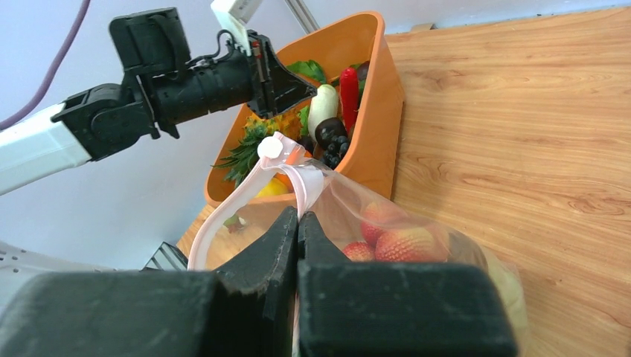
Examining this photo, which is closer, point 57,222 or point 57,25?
point 57,25

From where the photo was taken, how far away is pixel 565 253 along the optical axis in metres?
0.34

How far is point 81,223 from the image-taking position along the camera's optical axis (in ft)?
2.24

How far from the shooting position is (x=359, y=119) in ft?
1.34

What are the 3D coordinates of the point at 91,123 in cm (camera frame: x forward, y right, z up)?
(31.7, -22.1, 5.3)

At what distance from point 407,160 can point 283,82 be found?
0.824 ft

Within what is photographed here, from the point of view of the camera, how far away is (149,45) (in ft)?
0.99

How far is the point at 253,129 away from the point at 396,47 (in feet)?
1.35

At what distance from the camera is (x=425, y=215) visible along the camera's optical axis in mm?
461

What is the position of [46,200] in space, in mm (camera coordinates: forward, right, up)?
(635, -535, -48)

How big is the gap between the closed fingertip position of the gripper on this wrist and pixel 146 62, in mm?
259

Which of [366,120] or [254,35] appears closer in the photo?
[254,35]

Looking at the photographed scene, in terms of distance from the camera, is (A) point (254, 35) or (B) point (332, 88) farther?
(B) point (332, 88)

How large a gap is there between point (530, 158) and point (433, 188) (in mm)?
130

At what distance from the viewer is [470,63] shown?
582 mm

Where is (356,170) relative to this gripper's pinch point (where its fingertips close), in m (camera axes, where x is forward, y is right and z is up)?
(0.238, 0.059, 0.025)

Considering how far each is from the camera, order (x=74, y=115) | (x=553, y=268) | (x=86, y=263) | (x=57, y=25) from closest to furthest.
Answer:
1. (x=74, y=115)
2. (x=553, y=268)
3. (x=57, y=25)
4. (x=86, y=263)

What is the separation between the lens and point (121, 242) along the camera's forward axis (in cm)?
74.5

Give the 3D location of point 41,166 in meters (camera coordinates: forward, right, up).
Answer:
(0.324, -0.279, 0.010)

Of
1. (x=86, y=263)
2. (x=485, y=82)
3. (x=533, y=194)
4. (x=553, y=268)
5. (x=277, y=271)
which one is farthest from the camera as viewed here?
(x=86, y=263)

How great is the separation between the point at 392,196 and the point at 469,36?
14.77 inches

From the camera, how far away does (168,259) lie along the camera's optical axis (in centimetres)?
76.0

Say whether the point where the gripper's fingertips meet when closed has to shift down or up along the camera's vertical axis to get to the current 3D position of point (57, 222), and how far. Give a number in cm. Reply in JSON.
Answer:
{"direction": "down", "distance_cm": 7.6}

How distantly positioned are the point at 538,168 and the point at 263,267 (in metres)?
0.45

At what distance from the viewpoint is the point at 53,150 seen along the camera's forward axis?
319 mm

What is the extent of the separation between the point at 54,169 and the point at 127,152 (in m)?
0.41

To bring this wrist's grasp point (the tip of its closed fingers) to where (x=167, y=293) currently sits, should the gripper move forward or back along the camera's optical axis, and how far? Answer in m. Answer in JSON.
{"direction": "back", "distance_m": 0.117}
